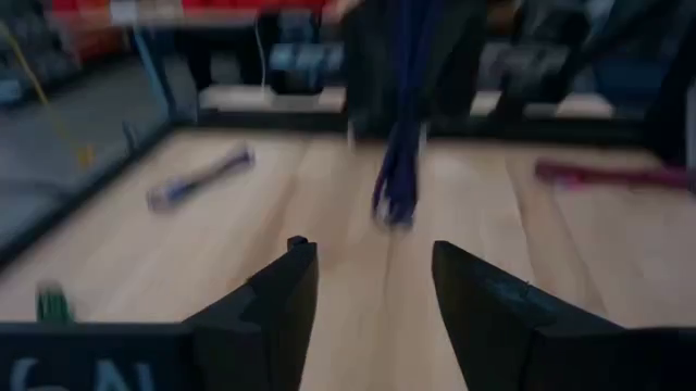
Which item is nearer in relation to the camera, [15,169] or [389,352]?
[389,352]

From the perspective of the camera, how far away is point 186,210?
16.99 inches

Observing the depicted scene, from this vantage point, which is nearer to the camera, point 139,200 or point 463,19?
point 463,19

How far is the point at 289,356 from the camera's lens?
7.1cm

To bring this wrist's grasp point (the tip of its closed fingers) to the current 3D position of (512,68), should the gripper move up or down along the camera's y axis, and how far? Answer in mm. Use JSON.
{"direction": "up", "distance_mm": 100}

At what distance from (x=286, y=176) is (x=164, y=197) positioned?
0.511 ft

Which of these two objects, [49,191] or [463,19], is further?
[49,191]

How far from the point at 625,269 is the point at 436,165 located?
23.6 cm

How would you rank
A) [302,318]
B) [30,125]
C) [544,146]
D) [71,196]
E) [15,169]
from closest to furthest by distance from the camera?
[302,318] → [71,196] → [544,146] → [15,169] → [30,125]

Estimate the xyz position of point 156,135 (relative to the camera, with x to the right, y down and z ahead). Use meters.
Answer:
(-0.318, -0.104, 0.572)

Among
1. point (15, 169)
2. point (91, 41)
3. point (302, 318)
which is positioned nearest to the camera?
point (302, 318)

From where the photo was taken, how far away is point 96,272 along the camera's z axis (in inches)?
14.02

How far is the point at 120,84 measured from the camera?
3.50 meters

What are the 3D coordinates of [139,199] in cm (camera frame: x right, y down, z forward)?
(-27.4, 0.0, 45.5)

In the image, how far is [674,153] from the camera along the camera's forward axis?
0.45 meters

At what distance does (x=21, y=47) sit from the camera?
3097 millimetres

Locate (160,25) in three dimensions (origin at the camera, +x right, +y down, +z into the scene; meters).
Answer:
(-1.081, -0.988, 1.982)

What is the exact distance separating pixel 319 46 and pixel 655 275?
34.9 centimetres

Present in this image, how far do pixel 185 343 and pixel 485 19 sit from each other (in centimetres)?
20.5

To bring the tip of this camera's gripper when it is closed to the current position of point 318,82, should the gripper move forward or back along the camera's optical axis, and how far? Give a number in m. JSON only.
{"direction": "forward", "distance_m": 0.109}

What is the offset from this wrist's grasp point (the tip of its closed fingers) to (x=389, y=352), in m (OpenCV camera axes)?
(0.020, 0.100, 0.162)

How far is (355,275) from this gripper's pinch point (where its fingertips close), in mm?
231

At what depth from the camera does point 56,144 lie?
2.53 metres

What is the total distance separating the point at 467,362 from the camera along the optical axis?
8.5cm

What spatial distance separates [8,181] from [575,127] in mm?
2949

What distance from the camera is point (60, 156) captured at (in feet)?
7.79

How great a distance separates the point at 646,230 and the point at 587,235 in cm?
6.1
